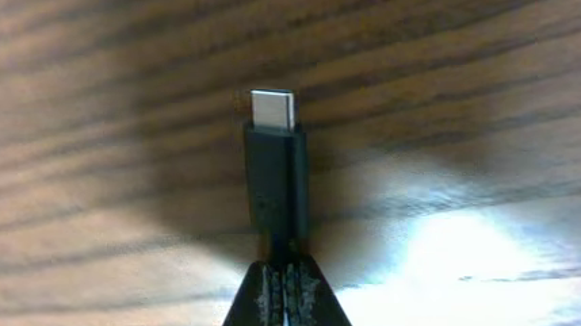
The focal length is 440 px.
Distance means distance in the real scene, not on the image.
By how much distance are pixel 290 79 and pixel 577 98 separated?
5.0cm

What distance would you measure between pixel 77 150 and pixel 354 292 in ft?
0.221

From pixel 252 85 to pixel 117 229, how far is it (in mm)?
47

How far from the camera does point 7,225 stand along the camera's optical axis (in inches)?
4.06

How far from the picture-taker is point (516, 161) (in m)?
0.082

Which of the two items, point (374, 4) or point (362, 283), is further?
point (362, 283)

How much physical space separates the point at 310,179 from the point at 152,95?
0.036 meters

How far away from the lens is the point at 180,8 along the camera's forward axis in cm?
7.8

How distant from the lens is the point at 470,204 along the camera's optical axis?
0.087 m

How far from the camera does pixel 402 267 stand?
94 mm

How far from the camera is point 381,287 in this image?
0.318 ft

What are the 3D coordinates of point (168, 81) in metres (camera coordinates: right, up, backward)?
(-0.024, 0.016, -0.084)

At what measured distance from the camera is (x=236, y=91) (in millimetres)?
83

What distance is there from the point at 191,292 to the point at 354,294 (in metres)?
0.038

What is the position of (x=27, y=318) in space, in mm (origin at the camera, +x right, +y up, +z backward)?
(-69, -41, -114)

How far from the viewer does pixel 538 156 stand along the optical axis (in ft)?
0.268

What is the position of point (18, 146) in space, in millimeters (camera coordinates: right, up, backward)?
(-60, 4, -94)

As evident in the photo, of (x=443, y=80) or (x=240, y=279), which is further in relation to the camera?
(x=240, y=279)

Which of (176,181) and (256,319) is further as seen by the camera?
(176,181)

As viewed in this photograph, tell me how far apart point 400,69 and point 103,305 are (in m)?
0.089

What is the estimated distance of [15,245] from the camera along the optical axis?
0.105m
